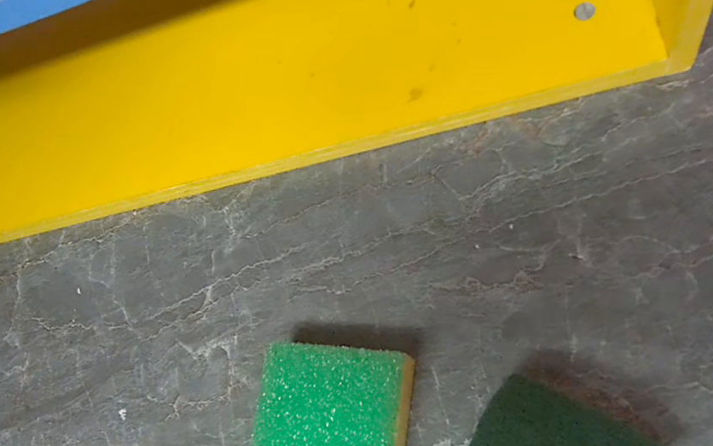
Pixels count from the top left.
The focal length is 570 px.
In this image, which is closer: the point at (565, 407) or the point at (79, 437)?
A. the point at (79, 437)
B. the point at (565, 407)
B
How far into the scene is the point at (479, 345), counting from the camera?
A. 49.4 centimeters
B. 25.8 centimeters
B
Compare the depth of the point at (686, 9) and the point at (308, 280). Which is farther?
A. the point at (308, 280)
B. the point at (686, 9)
A
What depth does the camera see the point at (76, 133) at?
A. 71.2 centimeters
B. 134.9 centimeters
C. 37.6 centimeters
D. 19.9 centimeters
C
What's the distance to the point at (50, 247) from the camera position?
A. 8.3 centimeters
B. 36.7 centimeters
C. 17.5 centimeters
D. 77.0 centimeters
B
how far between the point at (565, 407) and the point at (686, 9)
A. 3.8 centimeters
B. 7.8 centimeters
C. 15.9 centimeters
C
